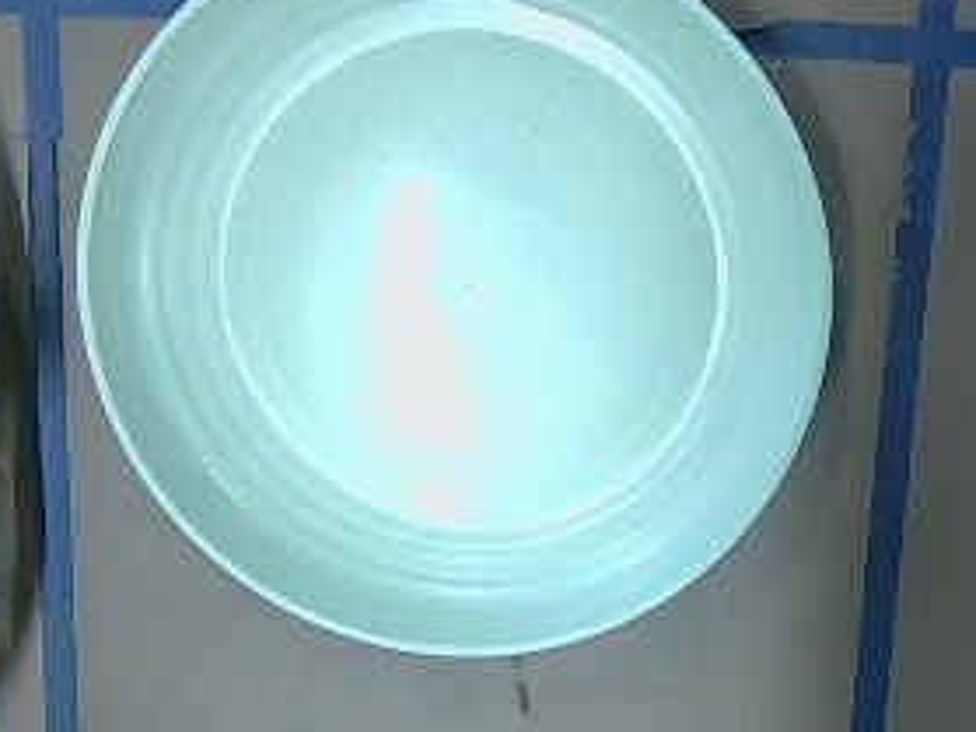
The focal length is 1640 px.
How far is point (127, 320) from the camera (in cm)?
43.6
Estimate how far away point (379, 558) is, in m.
0.456
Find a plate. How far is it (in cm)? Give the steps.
Location: (456, 274)
Endpoints: (78, 278), (830, 278)
Apparent size = 830 - 78 = 752 px
Actual size ≈ 19.7 cm
Distance from the camera = focal length × actual size / apparent size = 1640 × 19.7 / 752 = 43.0 cm
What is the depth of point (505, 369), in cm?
44.9
